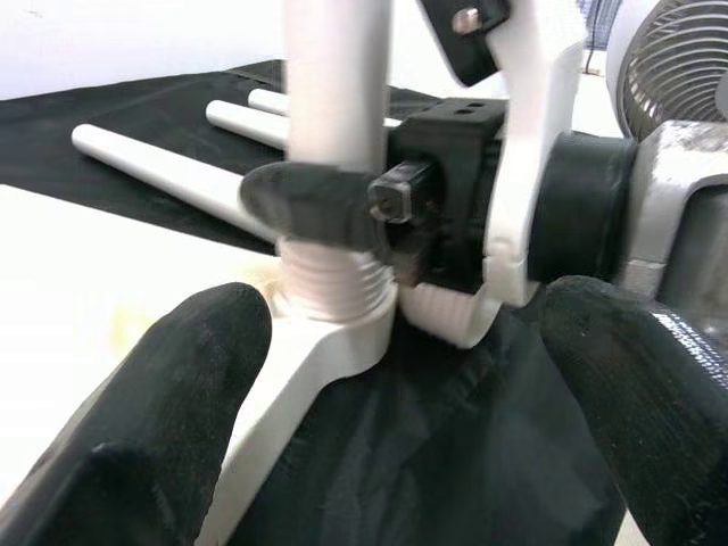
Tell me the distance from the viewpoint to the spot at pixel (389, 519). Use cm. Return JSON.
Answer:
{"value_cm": 16.8}
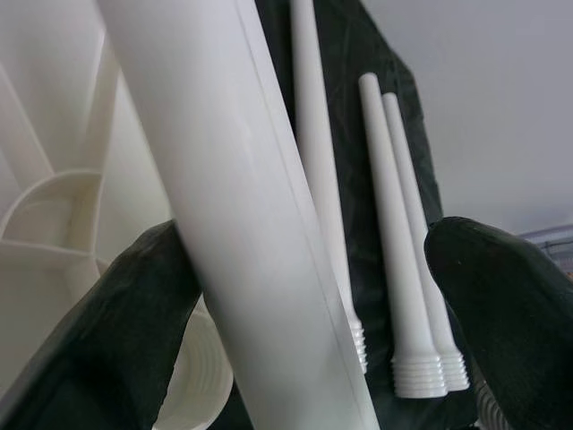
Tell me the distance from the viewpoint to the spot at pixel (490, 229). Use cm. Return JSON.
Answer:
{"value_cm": 8.0}
